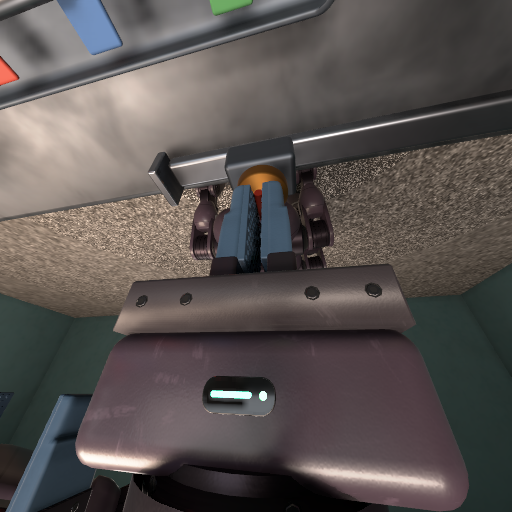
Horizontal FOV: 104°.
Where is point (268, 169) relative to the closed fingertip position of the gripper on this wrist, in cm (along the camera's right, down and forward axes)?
(0.4, -2.4, -0.2)

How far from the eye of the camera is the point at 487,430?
1.68 meters

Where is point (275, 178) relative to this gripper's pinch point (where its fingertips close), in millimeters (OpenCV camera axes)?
(9, -18, -3)

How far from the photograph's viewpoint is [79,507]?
0.12 metres

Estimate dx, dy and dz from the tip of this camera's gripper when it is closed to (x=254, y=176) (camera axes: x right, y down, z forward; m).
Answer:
(-0.005, -0.019, -0.004)

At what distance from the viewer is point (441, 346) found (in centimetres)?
206.3

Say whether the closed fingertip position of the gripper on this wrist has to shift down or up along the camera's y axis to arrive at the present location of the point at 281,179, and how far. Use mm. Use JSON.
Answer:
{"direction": "up", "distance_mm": 18}

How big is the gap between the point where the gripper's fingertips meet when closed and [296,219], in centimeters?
51.2

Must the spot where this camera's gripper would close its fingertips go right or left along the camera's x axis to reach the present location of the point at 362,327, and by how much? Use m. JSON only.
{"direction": "right", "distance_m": 0.026}

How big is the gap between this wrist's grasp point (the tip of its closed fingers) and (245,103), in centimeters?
8.3

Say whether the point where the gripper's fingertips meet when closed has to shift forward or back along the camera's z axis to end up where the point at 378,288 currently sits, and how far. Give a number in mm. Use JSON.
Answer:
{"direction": "back", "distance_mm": 69}

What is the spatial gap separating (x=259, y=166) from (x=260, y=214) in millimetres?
30

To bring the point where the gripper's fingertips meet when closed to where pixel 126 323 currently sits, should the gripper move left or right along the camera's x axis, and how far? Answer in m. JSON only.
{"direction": "left", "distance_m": 0.049}

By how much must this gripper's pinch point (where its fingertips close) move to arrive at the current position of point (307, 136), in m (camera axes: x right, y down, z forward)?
(0.035, -0.058, 0.020)

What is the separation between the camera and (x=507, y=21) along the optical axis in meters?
0.11

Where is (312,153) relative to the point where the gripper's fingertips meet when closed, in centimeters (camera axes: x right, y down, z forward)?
(4.1, -5.0, 2.9)

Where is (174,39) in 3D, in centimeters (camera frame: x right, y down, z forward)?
(-4.8, -12.7, 11.6)

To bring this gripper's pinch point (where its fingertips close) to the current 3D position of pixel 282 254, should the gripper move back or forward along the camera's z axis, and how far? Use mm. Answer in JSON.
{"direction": "back", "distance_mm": 49}

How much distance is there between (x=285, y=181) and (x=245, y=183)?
0.087 feet
